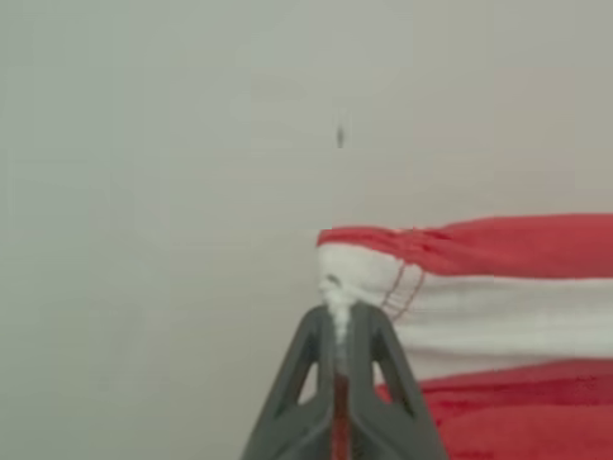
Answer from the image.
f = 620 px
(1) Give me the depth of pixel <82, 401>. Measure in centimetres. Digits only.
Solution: 28.5
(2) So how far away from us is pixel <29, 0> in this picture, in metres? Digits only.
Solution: 0.223
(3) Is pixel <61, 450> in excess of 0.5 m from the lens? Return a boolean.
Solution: False
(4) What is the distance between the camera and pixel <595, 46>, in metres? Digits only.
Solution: 0.262
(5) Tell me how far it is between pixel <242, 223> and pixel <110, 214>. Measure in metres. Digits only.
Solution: 0.054
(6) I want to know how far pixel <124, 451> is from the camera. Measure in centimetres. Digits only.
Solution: 30.1
